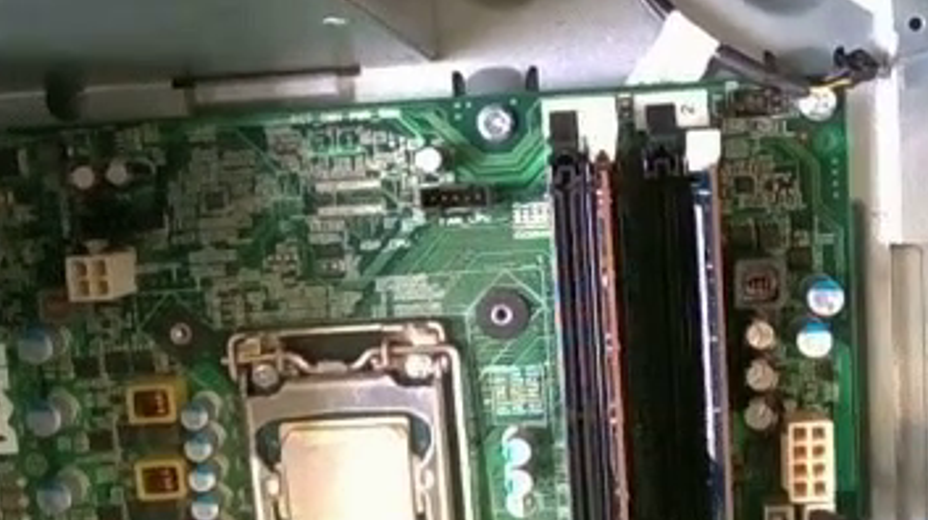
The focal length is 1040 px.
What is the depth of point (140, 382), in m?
0.239
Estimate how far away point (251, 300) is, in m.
0.240
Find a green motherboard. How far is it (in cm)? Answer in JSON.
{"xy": [90, 340], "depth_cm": 24.2}
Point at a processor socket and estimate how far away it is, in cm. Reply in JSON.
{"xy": [353, 405], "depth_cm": 23.8}
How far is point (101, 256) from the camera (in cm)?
22.9
